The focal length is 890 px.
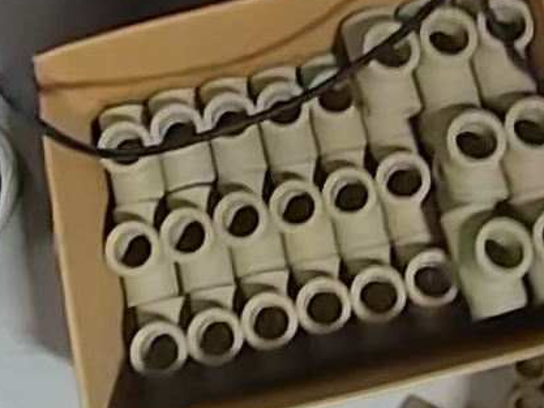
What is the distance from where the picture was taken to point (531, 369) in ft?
1.84

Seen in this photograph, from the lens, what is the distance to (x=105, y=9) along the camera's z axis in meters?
0.62

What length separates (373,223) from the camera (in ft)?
1.88

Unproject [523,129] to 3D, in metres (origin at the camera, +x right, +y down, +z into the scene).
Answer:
(0.148, -0.044, 0.512)

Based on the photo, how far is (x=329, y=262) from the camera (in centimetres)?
57.3

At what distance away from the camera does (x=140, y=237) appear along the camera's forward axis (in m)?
0.57

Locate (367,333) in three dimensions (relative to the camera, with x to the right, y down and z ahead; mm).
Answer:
(62, 82, 565)

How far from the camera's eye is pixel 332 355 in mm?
567

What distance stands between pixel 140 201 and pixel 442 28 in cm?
22.2

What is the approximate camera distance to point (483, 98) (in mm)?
530

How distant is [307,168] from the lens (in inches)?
22.94

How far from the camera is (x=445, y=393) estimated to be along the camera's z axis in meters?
0.58

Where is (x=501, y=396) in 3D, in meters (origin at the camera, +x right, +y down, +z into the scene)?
(0.150, 0.125, 0.570)
